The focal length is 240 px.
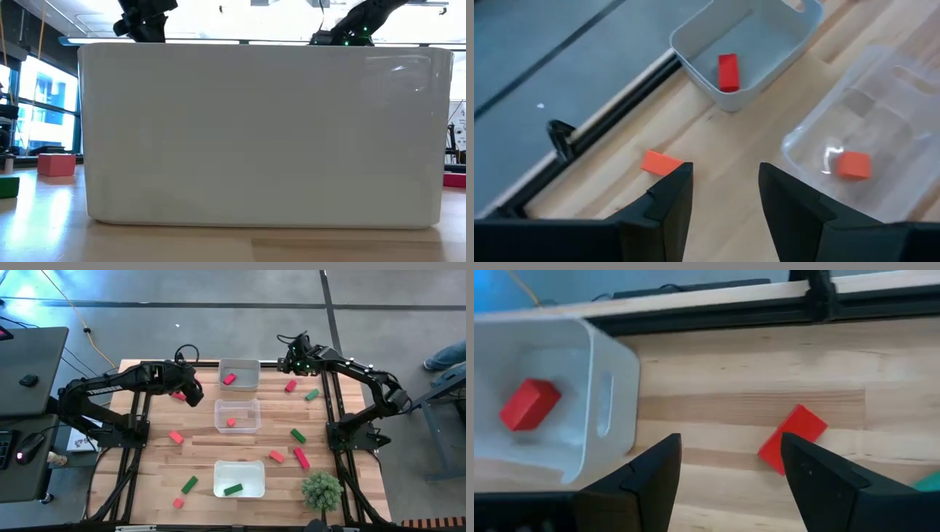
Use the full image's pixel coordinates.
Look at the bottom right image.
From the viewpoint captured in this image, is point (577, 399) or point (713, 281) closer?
point (713, 281)

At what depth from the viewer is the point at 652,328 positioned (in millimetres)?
259

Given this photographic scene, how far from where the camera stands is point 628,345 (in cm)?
28.0

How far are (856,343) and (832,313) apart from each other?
4.2 centimetres

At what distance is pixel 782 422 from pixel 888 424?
0.092m

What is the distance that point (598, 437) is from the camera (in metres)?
0.204

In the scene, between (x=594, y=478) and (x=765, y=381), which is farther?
(x=594, y=478)

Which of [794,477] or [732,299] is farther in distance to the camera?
[732,299]

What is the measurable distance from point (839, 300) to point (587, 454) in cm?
25.8

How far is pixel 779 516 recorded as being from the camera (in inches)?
9.09

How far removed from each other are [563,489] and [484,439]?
0.107 meters

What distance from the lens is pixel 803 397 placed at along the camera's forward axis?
0.757 feet

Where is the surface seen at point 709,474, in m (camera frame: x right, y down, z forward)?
(-0.002, 0.077, 0.250)

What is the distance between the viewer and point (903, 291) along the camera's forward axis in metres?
0.200

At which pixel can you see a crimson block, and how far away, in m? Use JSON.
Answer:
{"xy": [529, 404], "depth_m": 0.270}

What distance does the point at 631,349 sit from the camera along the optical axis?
0.914ft

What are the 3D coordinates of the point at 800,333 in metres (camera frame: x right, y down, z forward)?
(0.089, -0.069, 0.234)

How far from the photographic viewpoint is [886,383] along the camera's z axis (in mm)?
214
